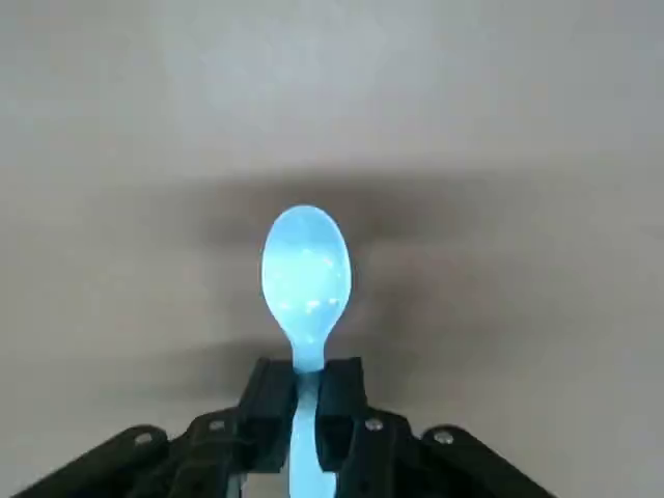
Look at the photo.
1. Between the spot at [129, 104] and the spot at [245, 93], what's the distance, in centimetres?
4.7 cm
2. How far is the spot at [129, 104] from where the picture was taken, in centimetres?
16.0 cm
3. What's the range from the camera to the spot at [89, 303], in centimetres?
18.6 cm
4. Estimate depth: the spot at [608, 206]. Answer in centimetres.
16.9 cm
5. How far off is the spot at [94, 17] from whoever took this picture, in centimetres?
15.1 cm
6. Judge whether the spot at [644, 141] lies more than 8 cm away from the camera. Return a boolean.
True
